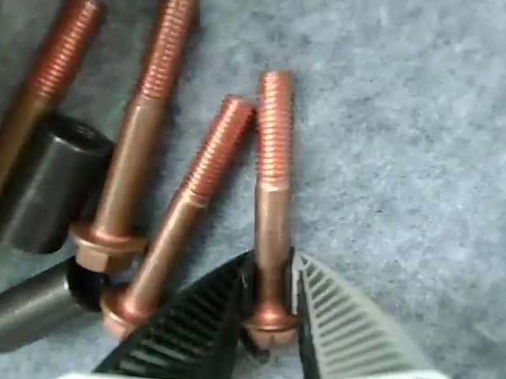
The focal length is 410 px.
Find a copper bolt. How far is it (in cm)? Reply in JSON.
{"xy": [108, 246], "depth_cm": 11.2}
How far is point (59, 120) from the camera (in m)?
0.112
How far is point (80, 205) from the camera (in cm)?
11.6
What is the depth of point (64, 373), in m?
0.142
